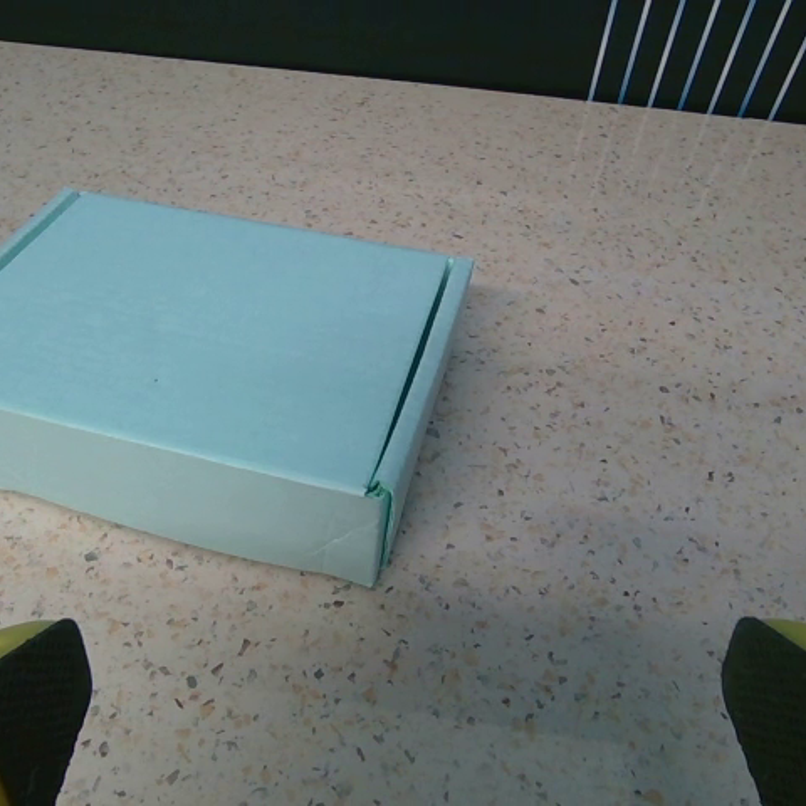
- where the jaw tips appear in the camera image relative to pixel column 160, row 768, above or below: Above
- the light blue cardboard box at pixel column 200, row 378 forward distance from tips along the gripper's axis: 100 millimetres
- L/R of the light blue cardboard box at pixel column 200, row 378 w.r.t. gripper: Left
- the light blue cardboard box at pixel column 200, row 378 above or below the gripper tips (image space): Above
